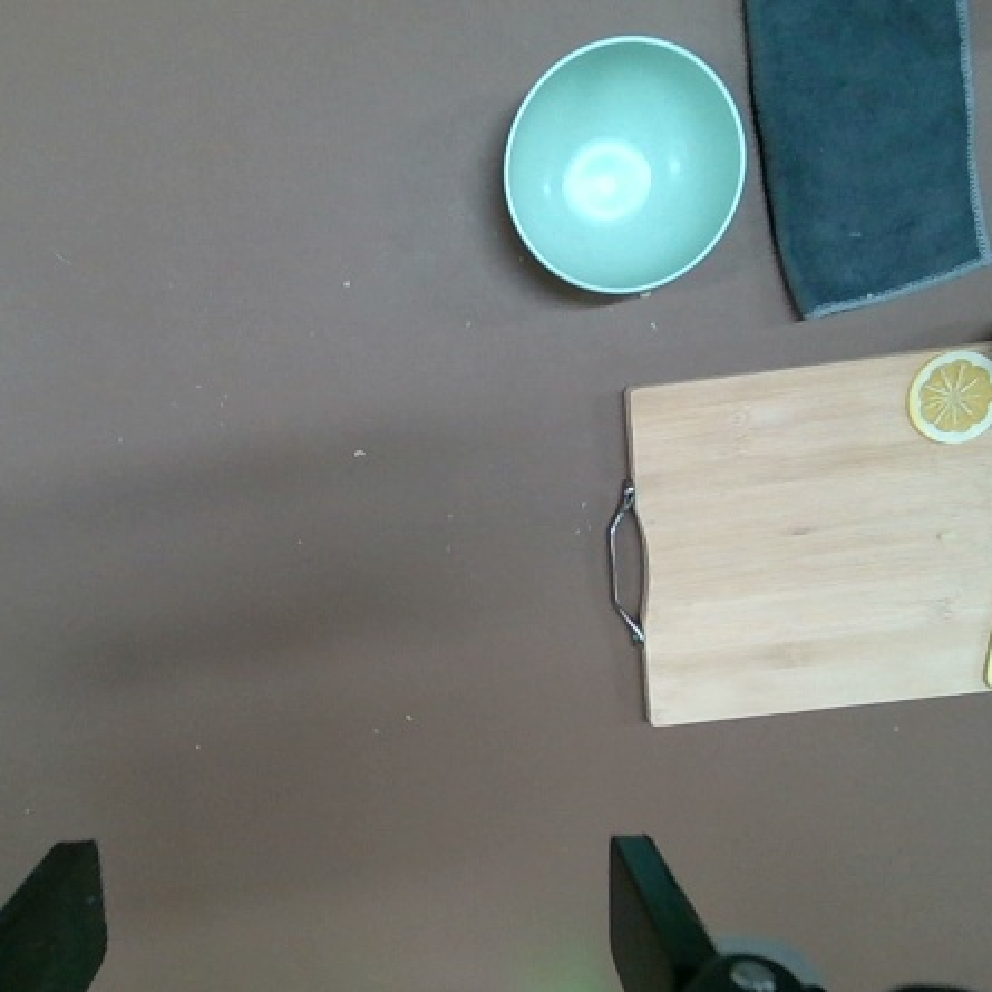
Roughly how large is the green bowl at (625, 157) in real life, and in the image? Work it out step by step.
True span ≈ 13.2 cm
Opposite edges: (539, 80), (709, 250)
Span in pixels = √((709 − 539)² + (250 − 80)²) = 240 px
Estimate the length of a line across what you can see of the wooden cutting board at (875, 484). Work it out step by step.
True span ≈ 23.5 cm
Opposite edges: (862, 360), (899, 699)
Span in pixels = √((899 − 862)² + (699 − 360)²) = 341 px
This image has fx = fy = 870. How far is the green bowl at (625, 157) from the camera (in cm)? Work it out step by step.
Depth = focal length × true span ÷ span in pixels = 870 × 13.2 ÷ 240 = 47.9 cm
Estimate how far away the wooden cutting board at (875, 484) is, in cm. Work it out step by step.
Depth = focal length × true span ÷ span in pixels = 870 × 23.5 ÷ 341 = 60.0 cm
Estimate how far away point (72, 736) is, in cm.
62.7
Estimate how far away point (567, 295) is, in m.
0.541
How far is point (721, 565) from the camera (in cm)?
57.1
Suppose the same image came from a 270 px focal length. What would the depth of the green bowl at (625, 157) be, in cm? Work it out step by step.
Depth = focal length × true span ÷ span in pixels = 270 × 13.2 ÷ 240 = 14.8 cm
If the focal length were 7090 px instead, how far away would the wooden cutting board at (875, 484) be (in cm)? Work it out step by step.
Depth = focal length × true span ÷ span in pixels = 7090 × 23.5 ÷ 341 = 488.6 cm
